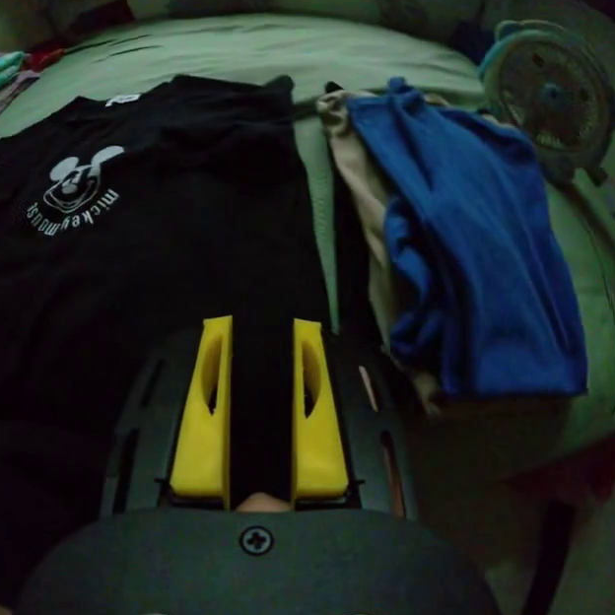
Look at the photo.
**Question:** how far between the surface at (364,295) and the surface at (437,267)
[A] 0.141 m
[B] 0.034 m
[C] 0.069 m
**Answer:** [C]

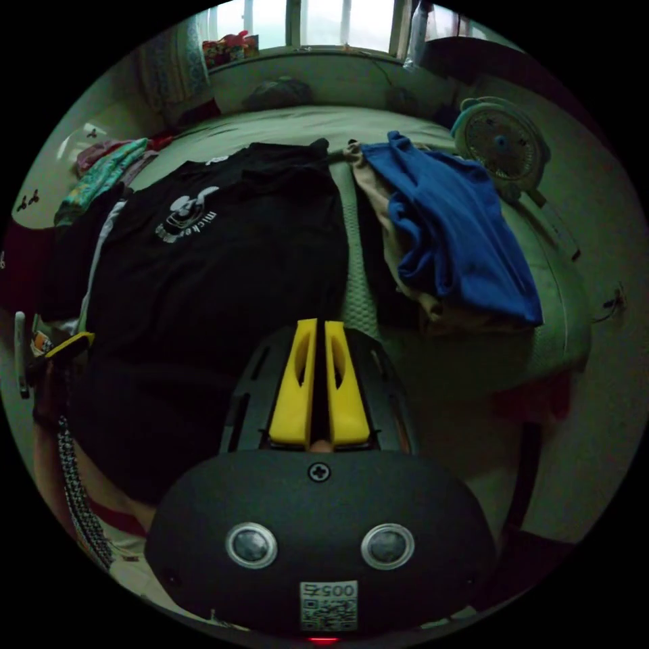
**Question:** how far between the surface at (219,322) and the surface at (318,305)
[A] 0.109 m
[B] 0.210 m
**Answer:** [A]

